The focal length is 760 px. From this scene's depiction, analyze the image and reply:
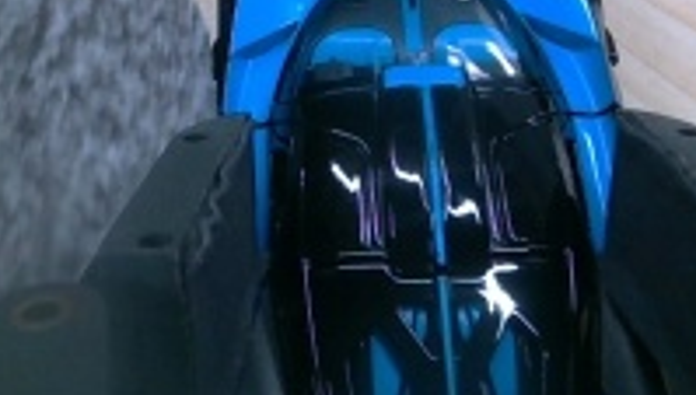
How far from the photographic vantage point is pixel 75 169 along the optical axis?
3.82 inches

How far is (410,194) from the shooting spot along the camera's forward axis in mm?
86

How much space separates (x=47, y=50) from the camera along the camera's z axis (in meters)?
0.10

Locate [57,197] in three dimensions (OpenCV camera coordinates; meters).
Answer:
(-0.036, 0.000, 0.095)

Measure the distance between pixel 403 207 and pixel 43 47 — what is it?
5.0 centimetres

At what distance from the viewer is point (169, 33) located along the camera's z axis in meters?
0.11

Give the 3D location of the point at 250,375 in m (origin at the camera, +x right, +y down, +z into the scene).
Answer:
(-0.011, 0.020, 0.087)

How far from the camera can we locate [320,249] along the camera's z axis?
8.6cm

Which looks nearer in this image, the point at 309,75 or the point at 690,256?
the point at 690,256

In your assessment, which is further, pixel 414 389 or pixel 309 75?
pixel 309 75

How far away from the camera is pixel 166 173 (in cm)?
8.2

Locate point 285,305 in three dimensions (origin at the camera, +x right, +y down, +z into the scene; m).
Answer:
(-0.007, 0.012, 0.088)

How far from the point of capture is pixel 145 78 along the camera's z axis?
110mm

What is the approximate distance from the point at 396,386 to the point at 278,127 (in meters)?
0.04

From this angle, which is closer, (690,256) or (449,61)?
(690,256)

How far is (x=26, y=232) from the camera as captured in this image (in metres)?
0.09

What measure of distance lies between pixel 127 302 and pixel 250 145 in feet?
0.10

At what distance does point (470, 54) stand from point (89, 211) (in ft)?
0.17

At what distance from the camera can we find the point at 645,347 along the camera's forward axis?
0.279ft

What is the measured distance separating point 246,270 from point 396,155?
0.85 inches

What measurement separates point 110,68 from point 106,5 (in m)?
0.01
